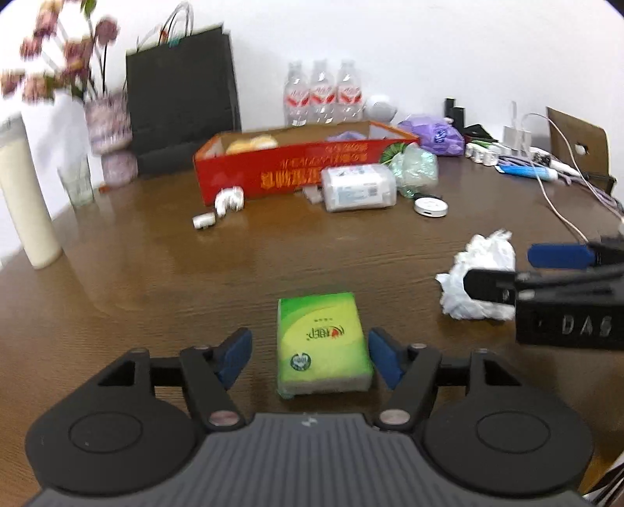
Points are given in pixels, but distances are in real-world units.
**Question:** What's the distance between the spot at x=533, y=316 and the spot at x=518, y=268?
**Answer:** 17.1 cm

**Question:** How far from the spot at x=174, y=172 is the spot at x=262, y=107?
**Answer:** 26.9 cm

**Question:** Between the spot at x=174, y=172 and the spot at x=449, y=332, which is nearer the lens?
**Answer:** the spot at x=449, y=332

